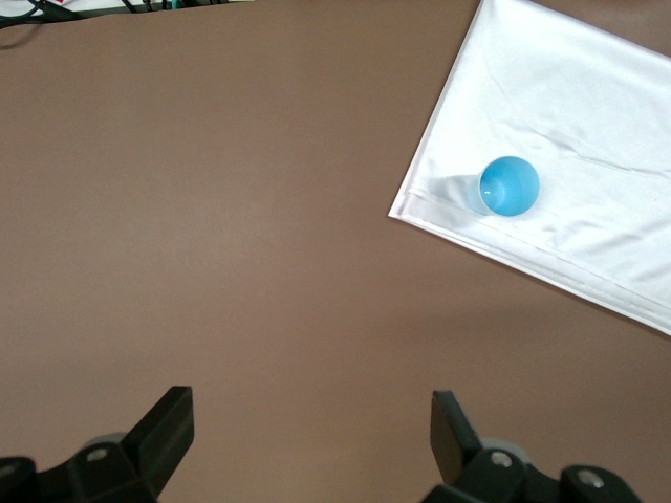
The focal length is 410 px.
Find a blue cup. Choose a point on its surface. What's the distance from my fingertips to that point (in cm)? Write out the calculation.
Where the fingertips would meet: at (313, 409), depth ~ 16.4 cm
Blue cup: at (509, 186), depth ~ 54.7 cm
Ahead = object depth - fingertip depth = 54.7 - 16.4 = 38.3 cm
Right of the fingertips ~ 24.0 cm
Down from the fingertips ~ -15.7 cm
Straight-line distance = sqrt(ahead**2 + right**2 + down**2) = sqrt(38.3**2 + 24.0**2 + (-15.7)**2) = 47.8 cm
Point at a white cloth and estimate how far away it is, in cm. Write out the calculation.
Pixel: (546, 89)
Edges: (529, 273), (628, 42)
Size in the image = sqrt((628 - 529)**2 + (273 - 42)**2) = 251 px
Real size ~ 35.4 cm
Distance from the camera = focal length * real size / size in the image = 410 * 35.4 / 251 = 57.8 cm
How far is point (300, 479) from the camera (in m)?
0.598
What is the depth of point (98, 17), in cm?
58.4
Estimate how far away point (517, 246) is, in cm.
57.8
